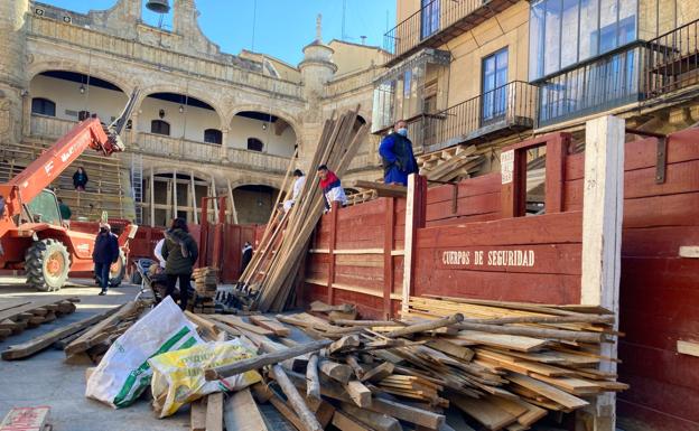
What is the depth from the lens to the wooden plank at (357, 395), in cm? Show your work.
Edge pixels: (348, 381), (371, 405)
Physical size across the view ≈ 19.6 cm
Apparent size = sqrt((371 - 348)^2 + (405 - 381)^2) = 33 px
Focal length ≈ 540 px
Depth = focal length * physical size / apparent size = 540 * 19.6 / 33 = 320.7 cm
